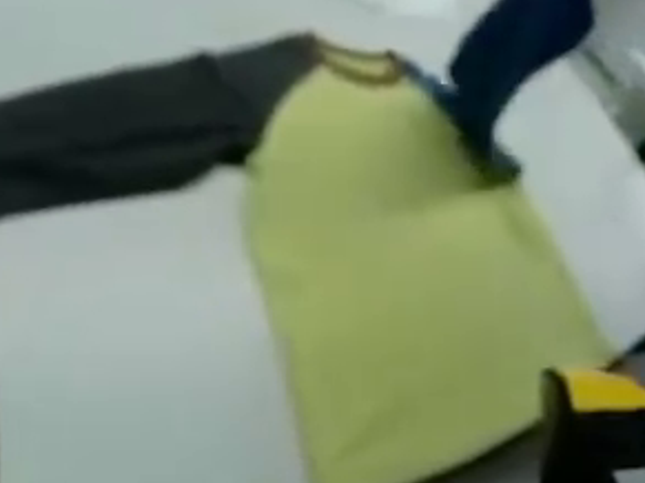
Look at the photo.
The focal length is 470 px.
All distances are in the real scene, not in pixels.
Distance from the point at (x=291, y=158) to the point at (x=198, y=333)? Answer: About 172mm, straight-line.
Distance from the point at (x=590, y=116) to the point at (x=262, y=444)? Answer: About 915mm, straight-line.
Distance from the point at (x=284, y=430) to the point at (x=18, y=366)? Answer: About 157mm, straight-line.
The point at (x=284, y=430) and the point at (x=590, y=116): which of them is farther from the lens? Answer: The point at (x=590, y=116), I'd say.
